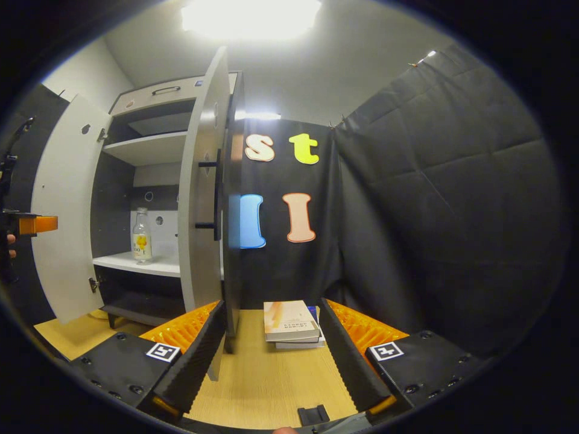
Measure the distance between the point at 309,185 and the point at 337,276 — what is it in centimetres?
62.0

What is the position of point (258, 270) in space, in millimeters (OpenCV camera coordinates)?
(-150, 300, 906)

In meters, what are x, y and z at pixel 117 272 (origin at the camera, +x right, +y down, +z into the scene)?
(-0.685, 0.254, 0.505)

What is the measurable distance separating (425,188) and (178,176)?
1.016 meters

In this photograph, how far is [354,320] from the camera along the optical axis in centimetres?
10.7

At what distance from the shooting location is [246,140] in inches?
39.75

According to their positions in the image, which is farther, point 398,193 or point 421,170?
point 398,193

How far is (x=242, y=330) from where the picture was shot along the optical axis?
0.612 metres

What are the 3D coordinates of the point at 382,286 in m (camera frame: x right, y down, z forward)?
(0.439, 0.355, 0.761)

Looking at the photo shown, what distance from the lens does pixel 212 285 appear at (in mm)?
336

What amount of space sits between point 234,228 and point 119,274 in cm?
57.2

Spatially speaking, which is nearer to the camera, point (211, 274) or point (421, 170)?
point (211, 274)

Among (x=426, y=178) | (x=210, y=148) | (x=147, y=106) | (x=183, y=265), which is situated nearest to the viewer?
(x=183, y=265)

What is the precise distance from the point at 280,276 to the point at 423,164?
2.915 ft

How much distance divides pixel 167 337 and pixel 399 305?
867mm

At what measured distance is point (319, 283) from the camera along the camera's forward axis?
1031 millimetres

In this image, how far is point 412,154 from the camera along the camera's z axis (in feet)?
2.091

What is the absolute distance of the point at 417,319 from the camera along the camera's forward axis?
1.775 feet

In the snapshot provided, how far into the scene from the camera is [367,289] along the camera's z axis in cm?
84.6

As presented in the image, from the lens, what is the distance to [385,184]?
800 mm

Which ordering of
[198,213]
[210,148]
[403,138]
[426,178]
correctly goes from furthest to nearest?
1. [403,138]
2. [426,178]
3. [210,148]
4. [198,213]

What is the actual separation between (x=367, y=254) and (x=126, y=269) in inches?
39.23

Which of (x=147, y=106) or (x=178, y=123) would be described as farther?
(x=178, y=123)
